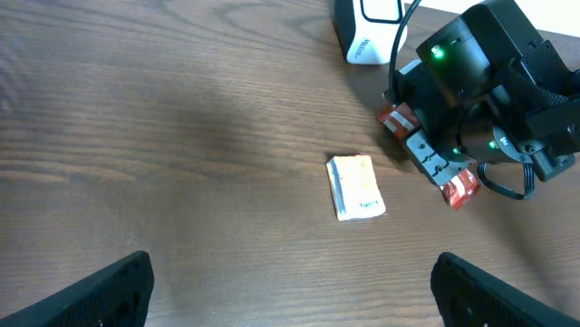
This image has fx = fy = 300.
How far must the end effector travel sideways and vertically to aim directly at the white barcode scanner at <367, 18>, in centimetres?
Right 10.4cm, up 7.4cm
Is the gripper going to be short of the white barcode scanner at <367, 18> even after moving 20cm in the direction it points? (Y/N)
Y
